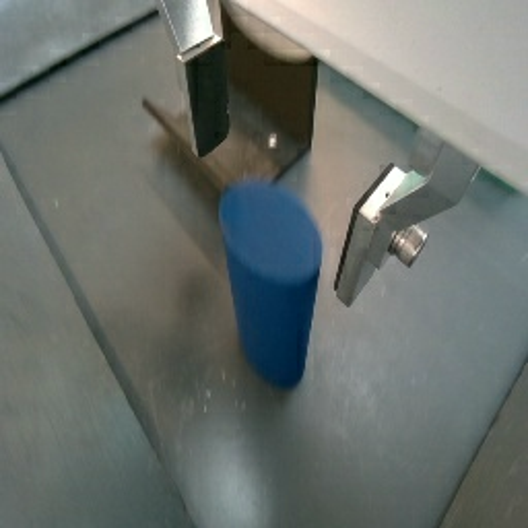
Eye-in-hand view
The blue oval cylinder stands 10.1 centimeters high.
